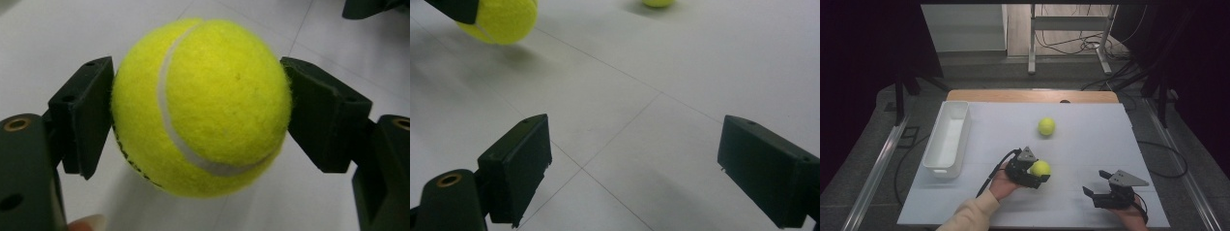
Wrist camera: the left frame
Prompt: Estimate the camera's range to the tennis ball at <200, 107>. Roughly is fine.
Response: roughly 6 centimeters

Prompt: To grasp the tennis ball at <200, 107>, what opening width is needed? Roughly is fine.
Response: roughly 5 centimeters

